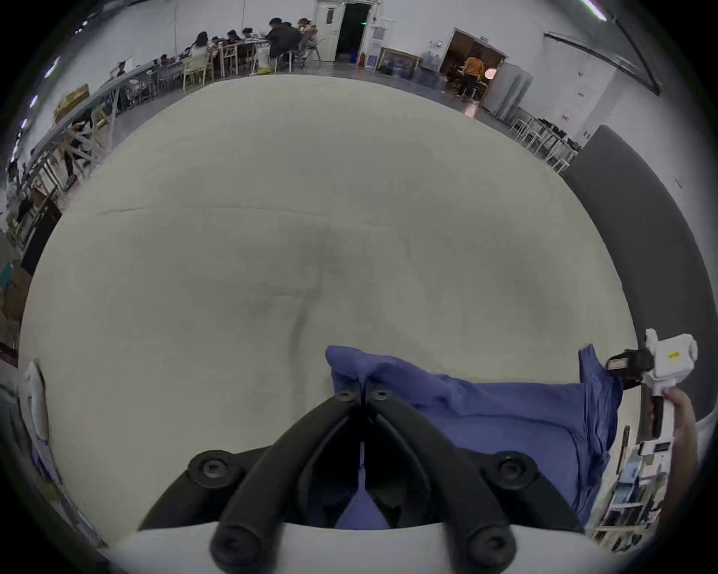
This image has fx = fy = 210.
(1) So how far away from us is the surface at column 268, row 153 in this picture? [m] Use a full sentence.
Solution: The estimated depth of the surface at column 268, row 153 from the camera is 0.274 m.
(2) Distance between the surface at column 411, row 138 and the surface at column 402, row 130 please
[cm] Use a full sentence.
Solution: Going straight from the surface at column 411, row 138 to the surface at column 402, row 130 covers 3.8 cm.
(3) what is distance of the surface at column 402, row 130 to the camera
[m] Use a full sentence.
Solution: The camera is separated from the surface at column 402, row 130 by 0.385 m.
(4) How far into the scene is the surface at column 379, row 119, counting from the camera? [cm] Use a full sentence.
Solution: The z-distance from the camera to the surface at column 379, row 119 is 39.7 cm.
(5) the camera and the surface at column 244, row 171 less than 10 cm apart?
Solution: No
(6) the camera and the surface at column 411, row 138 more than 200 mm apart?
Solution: Yes
